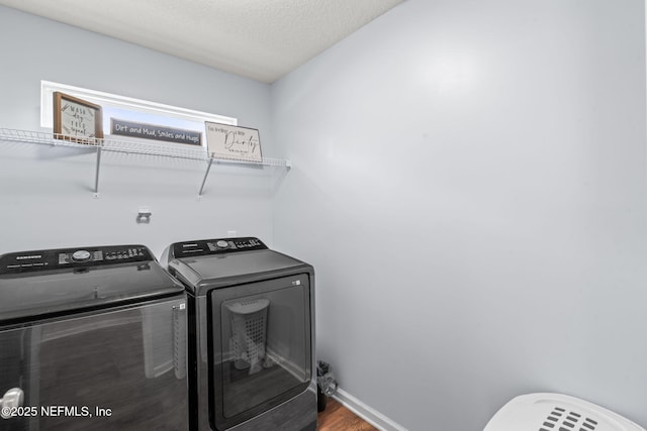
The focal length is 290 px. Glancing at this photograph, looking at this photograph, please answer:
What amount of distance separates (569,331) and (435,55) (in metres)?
1.40

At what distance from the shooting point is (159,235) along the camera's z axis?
7.04 feet

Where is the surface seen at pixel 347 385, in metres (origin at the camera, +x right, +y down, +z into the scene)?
(0.17, 1.19, 2.05)

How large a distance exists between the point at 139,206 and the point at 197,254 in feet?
2.02

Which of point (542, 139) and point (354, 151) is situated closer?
point (542, 139)

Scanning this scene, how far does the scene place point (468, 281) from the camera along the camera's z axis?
1432 mm

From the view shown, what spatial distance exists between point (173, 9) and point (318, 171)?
1.31m

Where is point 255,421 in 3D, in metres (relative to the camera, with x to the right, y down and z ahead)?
(-0.34, 1.03, 1.47)

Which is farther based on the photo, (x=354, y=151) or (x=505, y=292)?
(x=354, y=151)

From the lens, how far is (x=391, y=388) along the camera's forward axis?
5.79 ft

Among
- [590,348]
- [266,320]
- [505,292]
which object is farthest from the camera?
[266,320]

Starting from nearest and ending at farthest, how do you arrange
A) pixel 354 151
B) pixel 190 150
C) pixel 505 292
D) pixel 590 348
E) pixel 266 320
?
pixel 590 348 → pixel 505 292 → pixel 266 320 → pixel 354 151 → pixel 190 150

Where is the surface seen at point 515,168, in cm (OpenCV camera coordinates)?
(83, -21, 127)

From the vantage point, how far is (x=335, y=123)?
2.10 metres

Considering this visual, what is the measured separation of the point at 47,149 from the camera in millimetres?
1769

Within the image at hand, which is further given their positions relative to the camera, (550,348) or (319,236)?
(319,236)

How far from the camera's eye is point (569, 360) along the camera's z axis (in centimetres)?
113

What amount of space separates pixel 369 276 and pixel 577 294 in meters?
1.03

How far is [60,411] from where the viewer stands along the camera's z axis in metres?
0.99

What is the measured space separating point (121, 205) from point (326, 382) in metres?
1.85

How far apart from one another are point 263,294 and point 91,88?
1.74m

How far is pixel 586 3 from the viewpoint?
42.3 inches

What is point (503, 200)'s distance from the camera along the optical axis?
131 cm
